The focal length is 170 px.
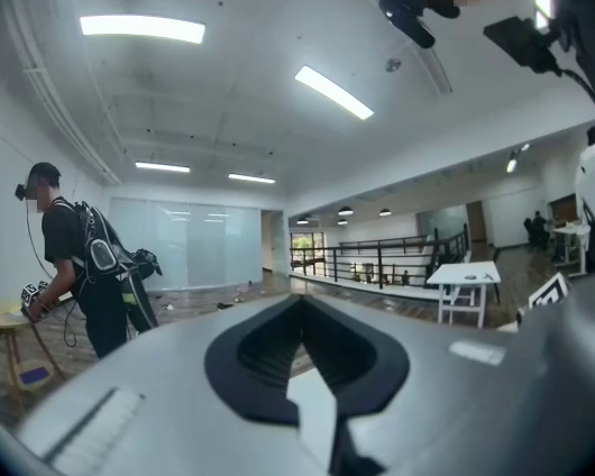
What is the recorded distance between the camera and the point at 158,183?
3.474 m

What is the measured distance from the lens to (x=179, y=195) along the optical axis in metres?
3.767

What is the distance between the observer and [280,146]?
12.435 feet

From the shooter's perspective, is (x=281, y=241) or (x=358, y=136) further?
(x=281, y=241)

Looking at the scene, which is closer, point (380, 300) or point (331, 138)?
point (380, 300)

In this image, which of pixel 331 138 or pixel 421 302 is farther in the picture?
pixel 331 138

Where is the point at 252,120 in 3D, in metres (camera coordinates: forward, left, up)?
(2.811, 0.913, 2.306)

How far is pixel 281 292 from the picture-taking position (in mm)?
3750

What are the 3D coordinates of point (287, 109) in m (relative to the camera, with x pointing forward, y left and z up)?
(2.601, 0.179, 2.371)

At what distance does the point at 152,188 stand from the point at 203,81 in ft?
9.944

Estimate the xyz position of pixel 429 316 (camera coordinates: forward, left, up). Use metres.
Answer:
(1.862, -1.737, -1.089)

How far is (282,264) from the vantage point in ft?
18.109

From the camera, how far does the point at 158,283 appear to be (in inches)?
133.47

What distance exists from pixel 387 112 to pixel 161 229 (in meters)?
5.676

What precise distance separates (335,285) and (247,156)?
12.661 feet

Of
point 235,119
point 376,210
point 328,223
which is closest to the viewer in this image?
point 235,119

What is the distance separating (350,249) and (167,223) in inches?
185.59

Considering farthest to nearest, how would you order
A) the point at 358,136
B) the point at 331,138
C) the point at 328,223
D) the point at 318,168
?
1. the point at 328,223
2. the point at 318,168
3. the point at 331,138
4. the point at 358,136

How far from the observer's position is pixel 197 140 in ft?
10.302

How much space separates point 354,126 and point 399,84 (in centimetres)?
137.6

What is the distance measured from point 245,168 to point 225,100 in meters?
2.433

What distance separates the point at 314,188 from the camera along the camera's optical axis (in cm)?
444.0

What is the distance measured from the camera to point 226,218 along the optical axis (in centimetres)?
444.7
